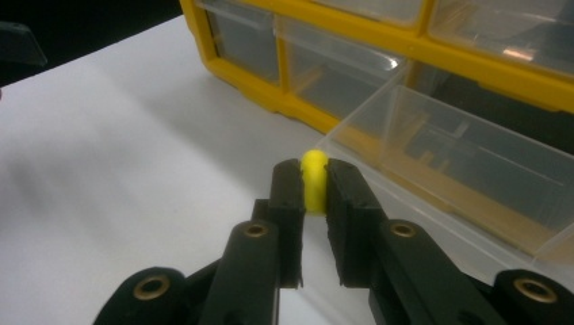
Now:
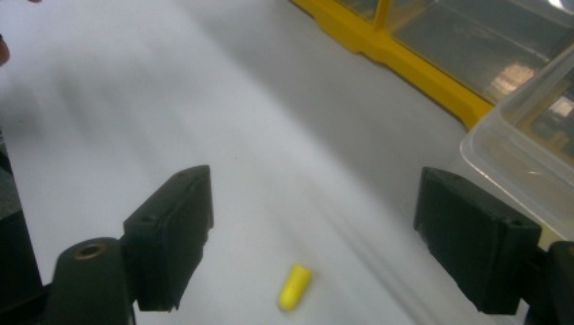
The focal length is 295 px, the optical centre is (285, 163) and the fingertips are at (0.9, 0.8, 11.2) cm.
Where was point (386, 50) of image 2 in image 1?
[295, 108]
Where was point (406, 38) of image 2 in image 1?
[309, 97]
